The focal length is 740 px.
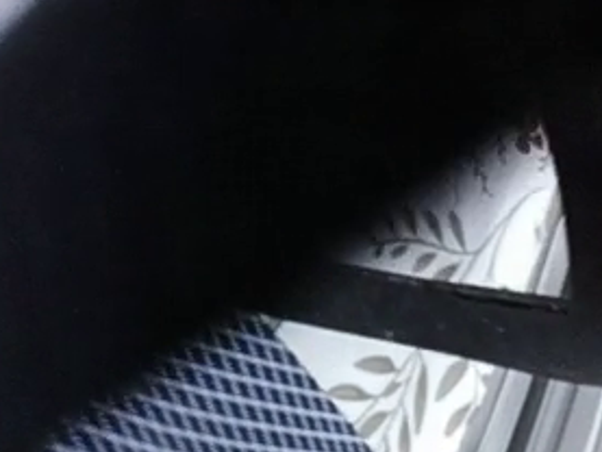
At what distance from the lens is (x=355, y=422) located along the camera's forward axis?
132 mm

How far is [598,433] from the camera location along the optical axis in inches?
7.41

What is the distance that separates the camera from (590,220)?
0.365 feet

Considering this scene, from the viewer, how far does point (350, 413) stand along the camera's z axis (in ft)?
0.432

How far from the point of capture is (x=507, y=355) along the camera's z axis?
0.116 metres

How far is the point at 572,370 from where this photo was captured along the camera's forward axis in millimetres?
115

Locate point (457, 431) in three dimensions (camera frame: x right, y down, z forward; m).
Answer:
(0.033, 0.043, 0.150)

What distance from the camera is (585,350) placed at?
0.114m

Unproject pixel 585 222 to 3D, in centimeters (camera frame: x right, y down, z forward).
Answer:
(4.5, -0.1, 11.2)

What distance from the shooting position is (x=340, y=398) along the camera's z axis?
0.130 metres

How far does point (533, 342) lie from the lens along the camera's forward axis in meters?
0.115

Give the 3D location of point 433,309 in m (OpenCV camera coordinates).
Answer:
(0.021, 0.013, 0.116)
